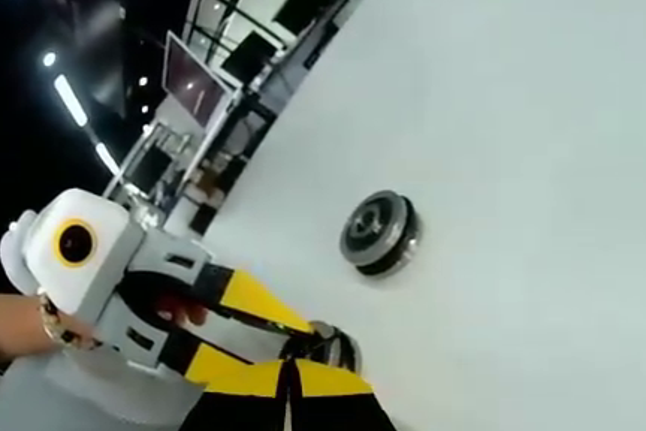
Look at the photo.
camera-relative depth of the monitor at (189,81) versus the small round metal wheel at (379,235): farther or closer?

Farther.

is the small round metal wheel narrow enough for a gripper opening of 0.8in? Answer yes or no.

No.

Left or right: which way does the small round metal wheel travel to reach the monitor in this shot?

Left.

When the monitor is moved to the small round metal wheel, is the motion up or down in the image?

Down.

